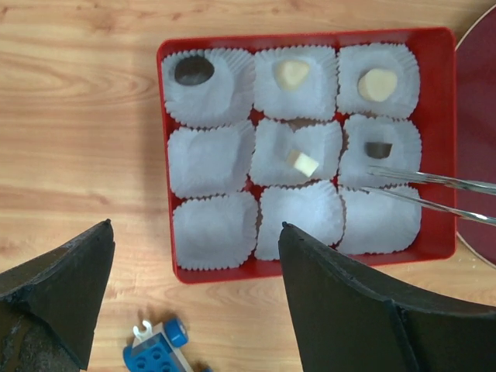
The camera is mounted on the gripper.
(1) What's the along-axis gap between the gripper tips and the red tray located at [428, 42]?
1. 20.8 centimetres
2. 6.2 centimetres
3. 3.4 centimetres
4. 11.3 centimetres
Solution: 1. 20.8 centimetres
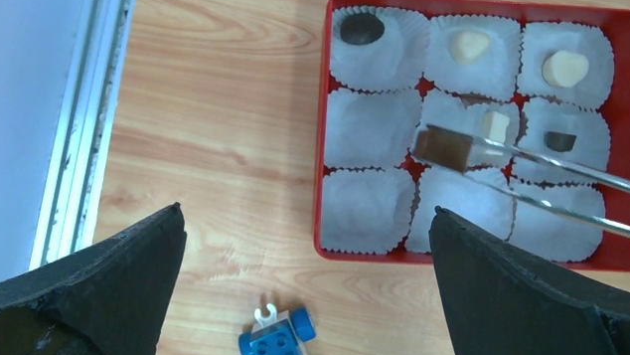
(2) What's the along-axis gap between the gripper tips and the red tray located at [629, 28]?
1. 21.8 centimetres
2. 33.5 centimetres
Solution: 1. 21.8 centimetres
